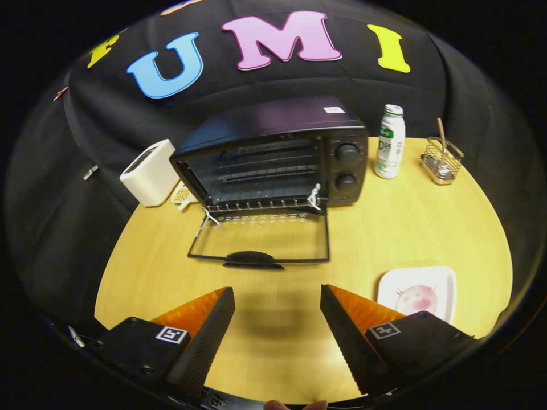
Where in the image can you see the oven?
(278, 154)

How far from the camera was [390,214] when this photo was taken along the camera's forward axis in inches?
12.65

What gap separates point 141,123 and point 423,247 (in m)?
1.045

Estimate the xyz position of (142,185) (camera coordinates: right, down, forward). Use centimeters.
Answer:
(-37.5, -6.7, 42.4)

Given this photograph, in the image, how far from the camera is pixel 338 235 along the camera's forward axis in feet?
1.047

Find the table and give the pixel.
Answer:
(398, 228)

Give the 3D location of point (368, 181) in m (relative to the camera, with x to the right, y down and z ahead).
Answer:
(0.233, -0.068, 0.404)

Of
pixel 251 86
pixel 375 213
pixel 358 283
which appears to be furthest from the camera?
pixel 251 86

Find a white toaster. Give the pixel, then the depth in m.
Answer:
(150, 172), 0.434 m

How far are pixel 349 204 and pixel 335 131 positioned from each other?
19.9cm

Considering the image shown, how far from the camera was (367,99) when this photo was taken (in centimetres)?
51.4

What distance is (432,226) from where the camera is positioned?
266 millimetres

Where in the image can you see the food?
(417, 299)

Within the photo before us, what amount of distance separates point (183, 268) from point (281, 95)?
2.182ft

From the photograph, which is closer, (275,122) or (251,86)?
(275,122)

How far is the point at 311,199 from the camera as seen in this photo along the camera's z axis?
31.6 cm

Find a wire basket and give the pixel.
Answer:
[441,160]

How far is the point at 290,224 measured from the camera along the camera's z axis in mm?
357

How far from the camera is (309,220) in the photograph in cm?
35.4

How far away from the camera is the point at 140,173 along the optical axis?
398 millimetres

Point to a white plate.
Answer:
(444, 282)

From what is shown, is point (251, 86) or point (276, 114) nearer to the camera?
point (276, 114)

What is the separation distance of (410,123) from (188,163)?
866mm
